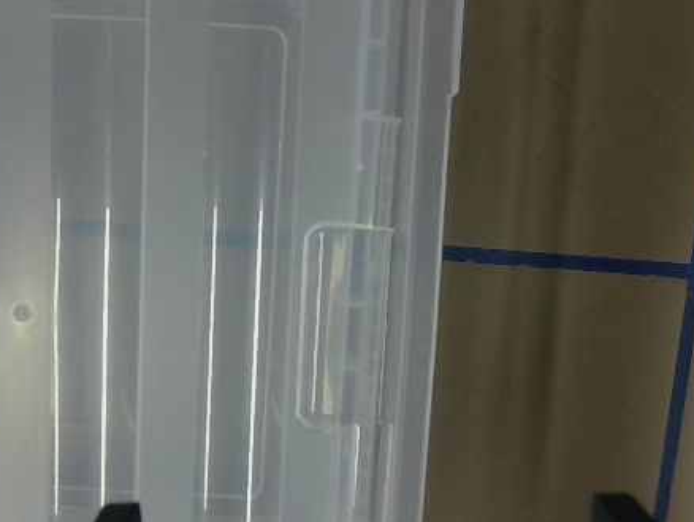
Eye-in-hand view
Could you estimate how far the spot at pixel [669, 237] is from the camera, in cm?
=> 49
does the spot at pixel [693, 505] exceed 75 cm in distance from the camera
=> No
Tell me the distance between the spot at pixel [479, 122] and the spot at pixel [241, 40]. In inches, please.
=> 7
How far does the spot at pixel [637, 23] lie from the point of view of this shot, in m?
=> 0.47
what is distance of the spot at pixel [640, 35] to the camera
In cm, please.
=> 47
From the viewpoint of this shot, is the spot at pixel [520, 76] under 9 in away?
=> No
